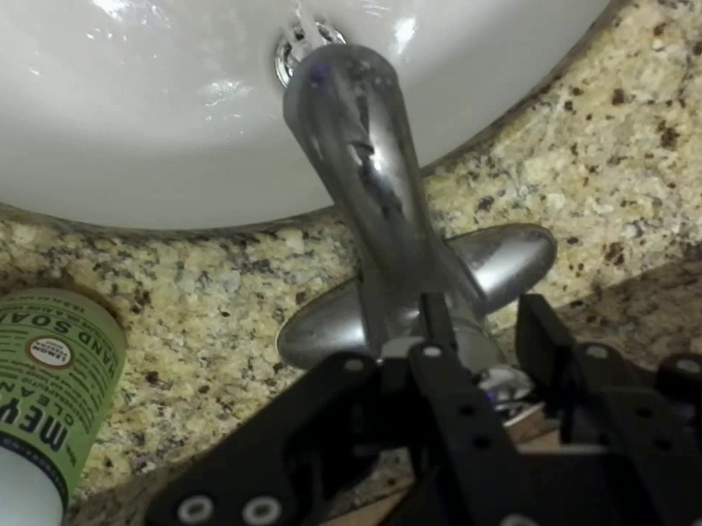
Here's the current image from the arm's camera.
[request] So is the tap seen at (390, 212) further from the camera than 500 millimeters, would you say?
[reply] nope
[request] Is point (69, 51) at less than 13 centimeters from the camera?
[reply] nope
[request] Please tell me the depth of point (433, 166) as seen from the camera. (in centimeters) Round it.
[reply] 26 centimeters
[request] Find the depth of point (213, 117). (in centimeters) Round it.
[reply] 26 centimeters
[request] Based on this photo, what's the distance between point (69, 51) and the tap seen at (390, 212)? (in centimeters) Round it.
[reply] 16 centimeters
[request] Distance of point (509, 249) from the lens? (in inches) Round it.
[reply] 11 inches
